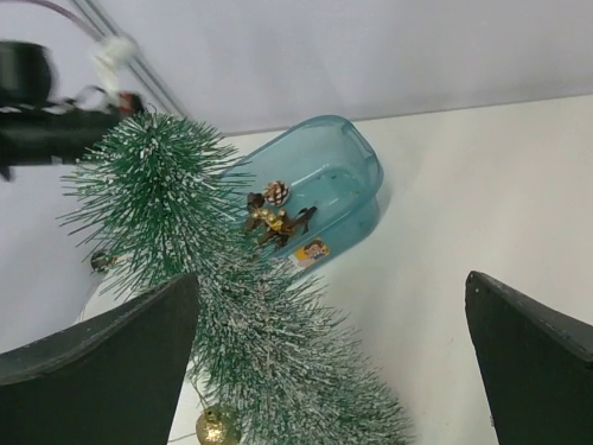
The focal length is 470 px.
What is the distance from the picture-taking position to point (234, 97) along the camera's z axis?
3.162 ft

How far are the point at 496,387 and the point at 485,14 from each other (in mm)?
622

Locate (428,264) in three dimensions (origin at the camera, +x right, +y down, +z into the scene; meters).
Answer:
(0.166, 0.052, 0.568)

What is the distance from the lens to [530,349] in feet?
0.313

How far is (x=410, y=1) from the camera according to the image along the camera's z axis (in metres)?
0.639

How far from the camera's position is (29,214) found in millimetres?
854

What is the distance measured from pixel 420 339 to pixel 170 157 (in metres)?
0.405

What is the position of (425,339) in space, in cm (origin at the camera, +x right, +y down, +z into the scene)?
(14.4, 13.2, 50.8)

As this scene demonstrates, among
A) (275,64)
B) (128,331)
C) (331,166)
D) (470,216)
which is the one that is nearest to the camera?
(128,331)

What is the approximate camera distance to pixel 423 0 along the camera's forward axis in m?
0.629

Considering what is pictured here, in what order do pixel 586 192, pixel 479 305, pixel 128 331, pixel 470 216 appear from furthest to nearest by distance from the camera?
pixel 470 216, pixel 586 192, pixel 479 305, pixel 128 331

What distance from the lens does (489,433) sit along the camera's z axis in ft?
1.367

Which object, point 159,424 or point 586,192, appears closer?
point 159,424

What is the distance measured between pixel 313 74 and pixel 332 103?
6.8cm

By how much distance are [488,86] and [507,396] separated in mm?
681

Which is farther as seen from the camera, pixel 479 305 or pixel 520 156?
pixel 520 156

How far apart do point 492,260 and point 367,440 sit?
0.274m

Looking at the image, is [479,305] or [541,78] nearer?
[479,305]

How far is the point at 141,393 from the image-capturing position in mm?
108

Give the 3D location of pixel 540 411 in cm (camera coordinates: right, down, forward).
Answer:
(5.0, 3.9, 9.1)

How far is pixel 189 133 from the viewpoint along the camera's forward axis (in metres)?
0.192

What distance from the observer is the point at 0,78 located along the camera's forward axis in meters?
0.453

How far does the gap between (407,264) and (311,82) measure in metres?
0.415
